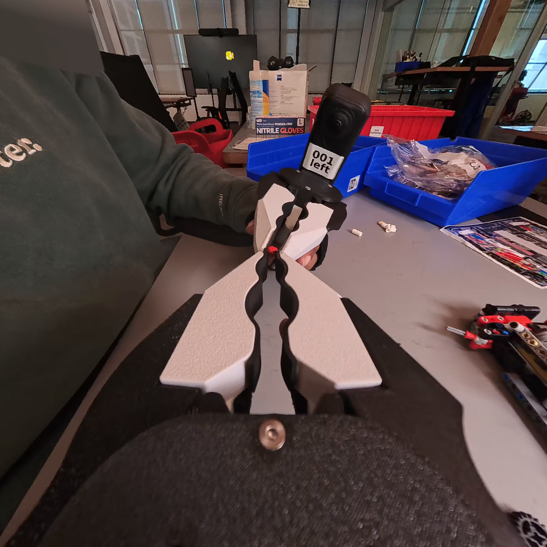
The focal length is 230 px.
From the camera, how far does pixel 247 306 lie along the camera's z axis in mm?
90

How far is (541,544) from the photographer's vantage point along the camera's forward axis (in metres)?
0.124

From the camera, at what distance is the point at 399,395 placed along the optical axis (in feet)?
0.199

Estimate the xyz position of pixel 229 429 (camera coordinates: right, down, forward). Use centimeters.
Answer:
(-1.0, 3.4, 5.0)

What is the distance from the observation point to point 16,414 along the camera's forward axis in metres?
0.144

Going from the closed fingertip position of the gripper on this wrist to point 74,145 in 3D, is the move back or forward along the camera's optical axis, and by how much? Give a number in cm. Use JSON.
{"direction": "forward", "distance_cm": 7.2}

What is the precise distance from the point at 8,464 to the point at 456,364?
0.342m

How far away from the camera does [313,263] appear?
0.817 feet

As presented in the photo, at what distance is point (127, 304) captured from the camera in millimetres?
239

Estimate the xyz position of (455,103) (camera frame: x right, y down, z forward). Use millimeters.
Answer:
(2048, -1907, 2575)

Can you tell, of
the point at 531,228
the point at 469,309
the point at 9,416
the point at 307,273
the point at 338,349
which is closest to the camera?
the point at 338,349

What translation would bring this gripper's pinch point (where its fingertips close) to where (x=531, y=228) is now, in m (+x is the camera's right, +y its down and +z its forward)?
(0.466, -0.067, 0.263)

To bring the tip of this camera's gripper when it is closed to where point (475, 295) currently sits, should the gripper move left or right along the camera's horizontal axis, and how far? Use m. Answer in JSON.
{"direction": "right", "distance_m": 0.250}

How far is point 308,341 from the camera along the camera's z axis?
75 millimetres

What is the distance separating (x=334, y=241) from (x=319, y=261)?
0.157 metres

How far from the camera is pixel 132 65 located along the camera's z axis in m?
0.960

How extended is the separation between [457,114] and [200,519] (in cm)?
378.2

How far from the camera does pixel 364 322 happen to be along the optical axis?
0.272 ft

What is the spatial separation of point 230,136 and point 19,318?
3.212 feet

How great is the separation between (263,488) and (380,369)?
43 mm

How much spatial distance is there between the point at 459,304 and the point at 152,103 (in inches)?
53.15

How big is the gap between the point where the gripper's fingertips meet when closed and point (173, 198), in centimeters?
31.0

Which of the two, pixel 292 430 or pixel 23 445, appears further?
pixel 23 445

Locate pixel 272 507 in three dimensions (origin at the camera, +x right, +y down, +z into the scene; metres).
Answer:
(0.000, 0.041, 0.040)

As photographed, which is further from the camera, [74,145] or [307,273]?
[74,145]

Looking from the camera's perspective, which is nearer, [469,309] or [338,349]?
[338,349]

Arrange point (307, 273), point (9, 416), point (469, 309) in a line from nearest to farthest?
point (307, 273), point (9, 416), point (469, 309)
